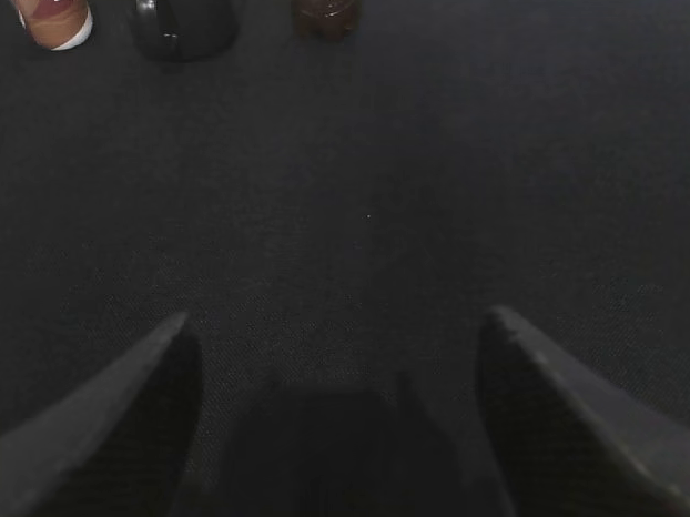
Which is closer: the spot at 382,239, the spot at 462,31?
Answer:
The spot at 382,239
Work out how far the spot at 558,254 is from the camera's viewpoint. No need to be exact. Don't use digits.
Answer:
Two hundred fifty-nine millimetres
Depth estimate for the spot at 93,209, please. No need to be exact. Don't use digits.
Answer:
Two hundred eighty-four millimetres
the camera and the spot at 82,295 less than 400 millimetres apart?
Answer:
Yep
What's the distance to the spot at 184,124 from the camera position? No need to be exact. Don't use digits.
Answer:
Three hundred sixteen millimetres
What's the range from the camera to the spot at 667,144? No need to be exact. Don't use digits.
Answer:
Two hundred ninety-two millimetres
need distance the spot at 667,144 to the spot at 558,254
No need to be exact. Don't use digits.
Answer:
Ninety-nine millimetres
